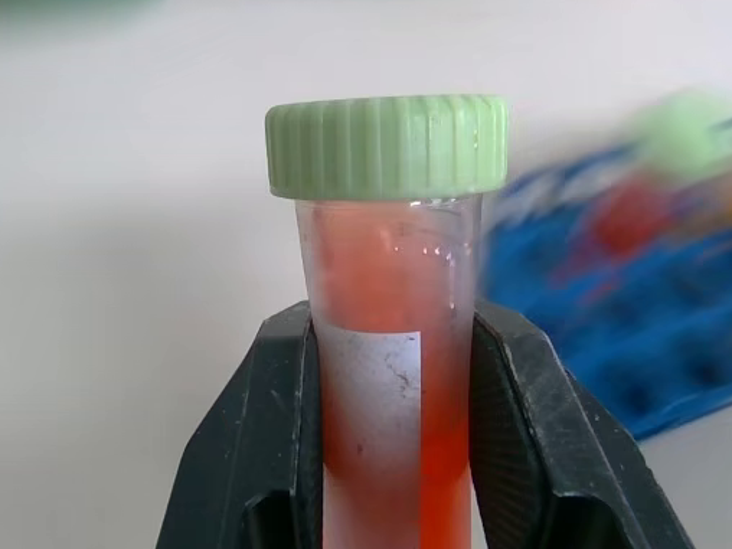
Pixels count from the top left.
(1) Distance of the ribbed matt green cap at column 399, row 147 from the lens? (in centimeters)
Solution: The camera is 6.7 centimeters from the ribbed matt green cap at column 399, row 147.
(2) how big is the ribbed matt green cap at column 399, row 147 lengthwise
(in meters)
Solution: Around 0.031 meters long.
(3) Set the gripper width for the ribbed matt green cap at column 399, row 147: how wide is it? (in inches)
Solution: I'd estimate 0.5 inches.
